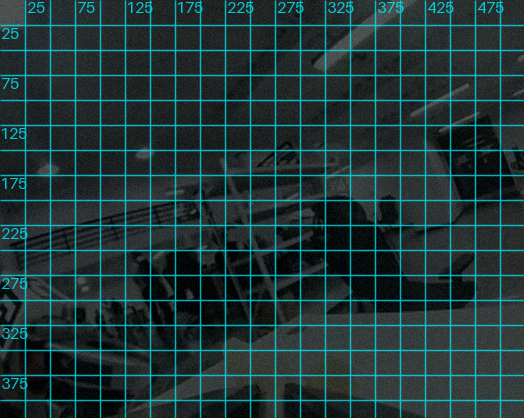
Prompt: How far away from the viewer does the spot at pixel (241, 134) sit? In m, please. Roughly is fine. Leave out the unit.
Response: 4.2

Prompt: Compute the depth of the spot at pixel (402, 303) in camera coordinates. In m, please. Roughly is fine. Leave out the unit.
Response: 0.9

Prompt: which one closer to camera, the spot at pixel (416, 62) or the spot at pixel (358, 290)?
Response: spot at pixel (358, 290)

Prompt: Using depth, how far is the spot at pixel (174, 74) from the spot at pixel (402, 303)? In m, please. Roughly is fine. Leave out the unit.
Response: 2.9

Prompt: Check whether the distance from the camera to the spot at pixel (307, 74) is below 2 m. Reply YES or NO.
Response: NO

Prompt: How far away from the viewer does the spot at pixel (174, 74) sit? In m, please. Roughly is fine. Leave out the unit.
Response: 2.6

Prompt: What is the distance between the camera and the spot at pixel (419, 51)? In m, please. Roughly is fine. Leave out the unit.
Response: 3.1

